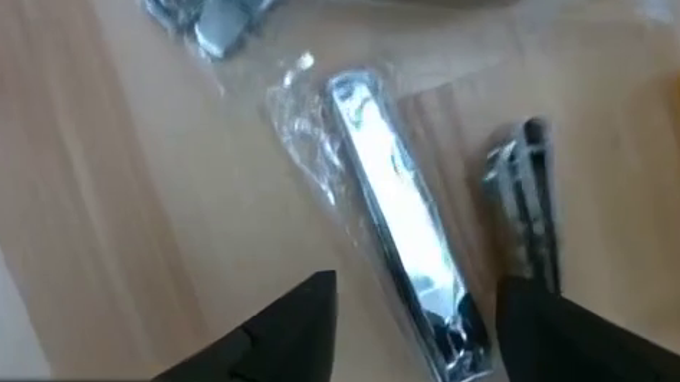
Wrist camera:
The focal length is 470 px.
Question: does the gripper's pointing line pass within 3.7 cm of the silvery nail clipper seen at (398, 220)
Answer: yes

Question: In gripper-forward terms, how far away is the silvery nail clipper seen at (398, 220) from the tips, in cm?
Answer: 0.7 cm from the fingertips.

